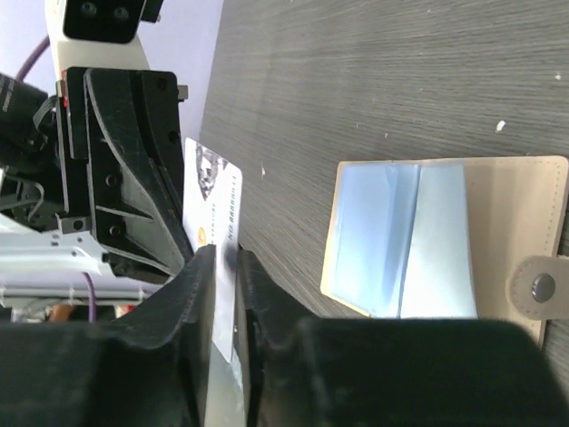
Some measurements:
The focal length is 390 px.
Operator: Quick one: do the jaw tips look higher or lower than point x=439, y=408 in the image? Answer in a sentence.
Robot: In the image, the jaw tips appear higher than point x=439, y=408.
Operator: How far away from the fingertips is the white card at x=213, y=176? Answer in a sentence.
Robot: From the end effector fingertips to the white card at x=213, y=176 it is 0.031 m.
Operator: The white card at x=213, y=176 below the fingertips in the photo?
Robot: No.
